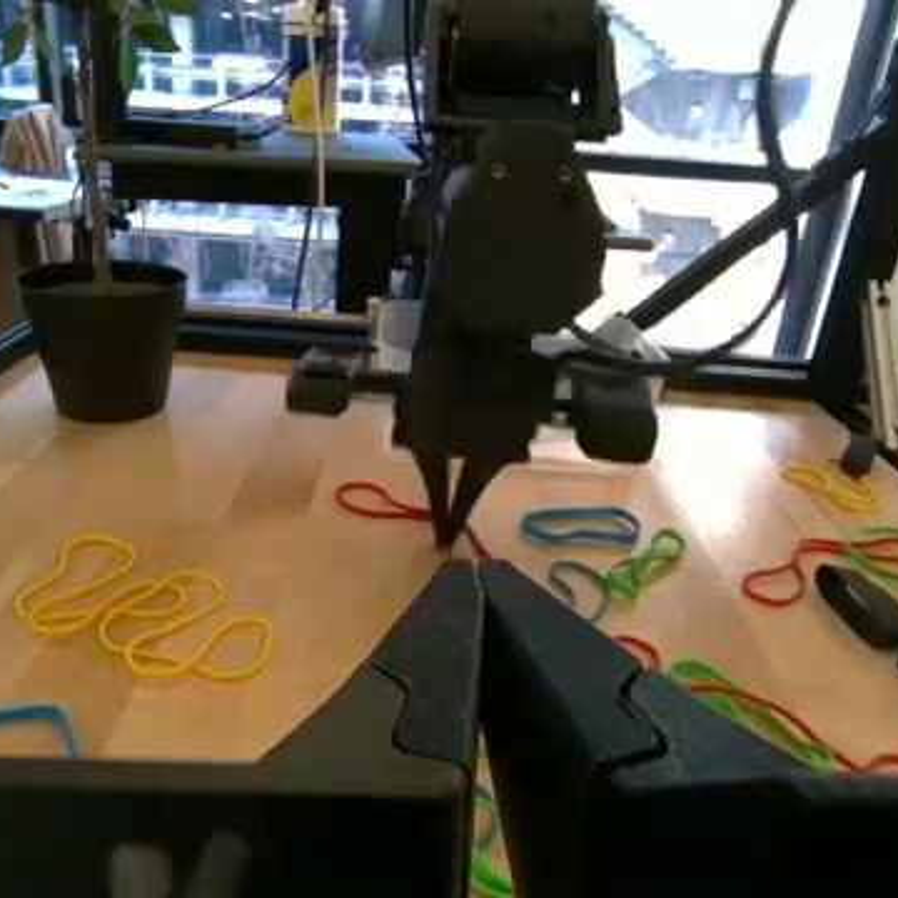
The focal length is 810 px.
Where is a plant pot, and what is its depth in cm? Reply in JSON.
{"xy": [103, 323], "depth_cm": 54.8}
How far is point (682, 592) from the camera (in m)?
0.428
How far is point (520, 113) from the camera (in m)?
0.334
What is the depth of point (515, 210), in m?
0.291
